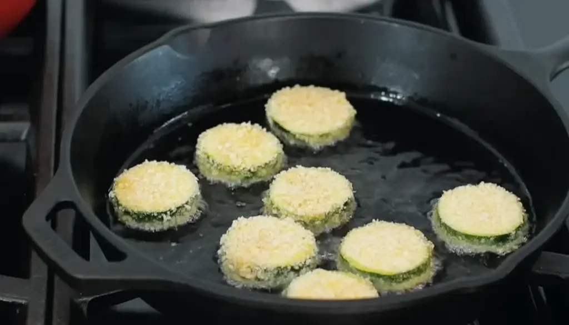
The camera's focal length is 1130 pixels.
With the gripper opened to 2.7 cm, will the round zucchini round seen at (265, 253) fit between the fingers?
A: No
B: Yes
A
